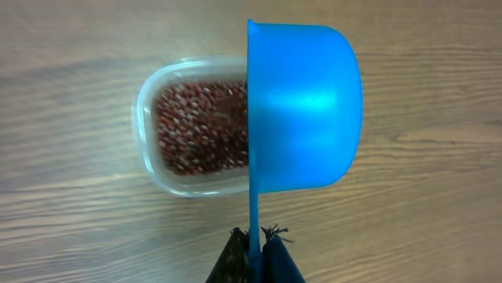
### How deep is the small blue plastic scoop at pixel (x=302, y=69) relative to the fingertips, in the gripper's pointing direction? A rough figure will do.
1 inch

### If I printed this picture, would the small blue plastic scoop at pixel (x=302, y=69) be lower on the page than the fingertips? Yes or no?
no

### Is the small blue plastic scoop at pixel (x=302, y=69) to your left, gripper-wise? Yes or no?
no

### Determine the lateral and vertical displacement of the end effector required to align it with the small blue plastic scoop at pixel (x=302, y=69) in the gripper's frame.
right 14 mm, up 57 mm

